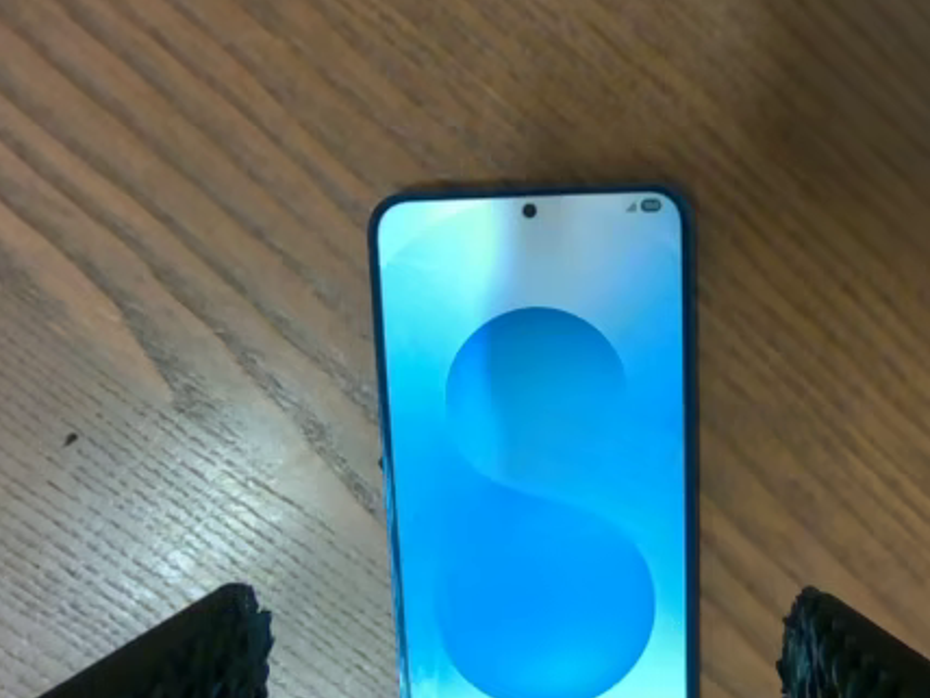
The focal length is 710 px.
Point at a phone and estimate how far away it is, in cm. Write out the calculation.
Pixel: (533, 294)
Edges: (385, 484), (694, 476)
Span in the image = √((694 − 385)² + (484 − 476)²) = 309 px
Actual span ≈ 7.6 cm
Depth = focal length × actual span ÷ span in the image = 710 × 7.6 ÷ 309 = 17.5 cm
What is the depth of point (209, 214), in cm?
16.9
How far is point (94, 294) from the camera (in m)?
0.17
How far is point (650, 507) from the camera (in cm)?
17.5
